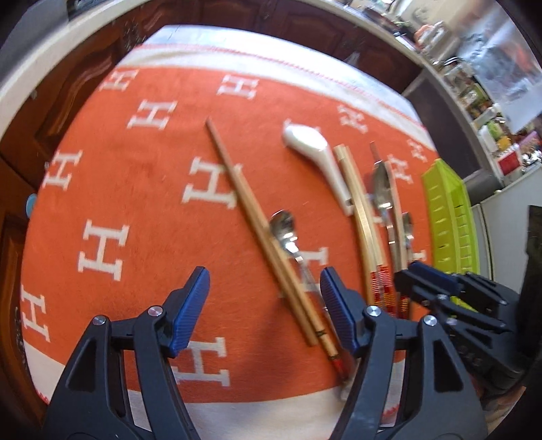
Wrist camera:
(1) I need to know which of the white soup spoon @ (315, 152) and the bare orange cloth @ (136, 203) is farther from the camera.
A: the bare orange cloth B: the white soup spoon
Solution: B: the white soup spoon
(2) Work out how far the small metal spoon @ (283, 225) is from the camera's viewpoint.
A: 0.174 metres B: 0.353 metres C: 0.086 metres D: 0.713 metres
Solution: A: 0.174 metres
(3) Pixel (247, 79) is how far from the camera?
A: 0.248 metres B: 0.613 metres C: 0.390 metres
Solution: A: 0.248 metres
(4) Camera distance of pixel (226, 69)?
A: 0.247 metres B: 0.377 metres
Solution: A: 0.247 metres
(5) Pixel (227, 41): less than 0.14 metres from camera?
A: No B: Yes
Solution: A: No
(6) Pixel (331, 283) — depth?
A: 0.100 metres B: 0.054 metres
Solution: A: 0.100 metres
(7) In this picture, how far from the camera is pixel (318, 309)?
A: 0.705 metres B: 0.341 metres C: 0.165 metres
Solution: C: 0.165 metres
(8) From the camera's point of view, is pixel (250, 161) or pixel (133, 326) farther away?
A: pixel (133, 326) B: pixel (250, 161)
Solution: B: pixel (250, 161)
